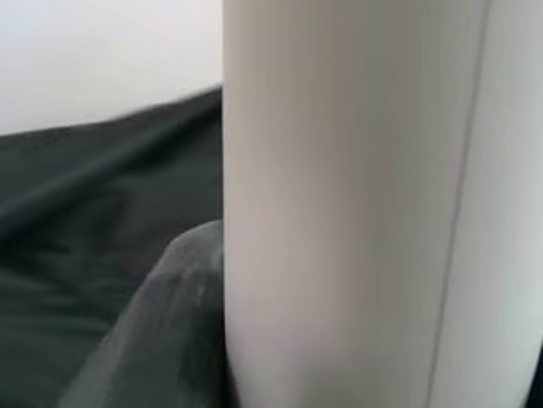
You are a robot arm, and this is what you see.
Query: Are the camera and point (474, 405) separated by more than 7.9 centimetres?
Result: nope
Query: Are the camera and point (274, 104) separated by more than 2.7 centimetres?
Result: yep
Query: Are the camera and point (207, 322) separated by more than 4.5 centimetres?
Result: yep
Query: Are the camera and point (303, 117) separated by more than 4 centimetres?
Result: yep
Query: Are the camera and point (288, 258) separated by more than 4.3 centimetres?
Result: yep
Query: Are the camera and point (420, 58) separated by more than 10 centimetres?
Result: nope
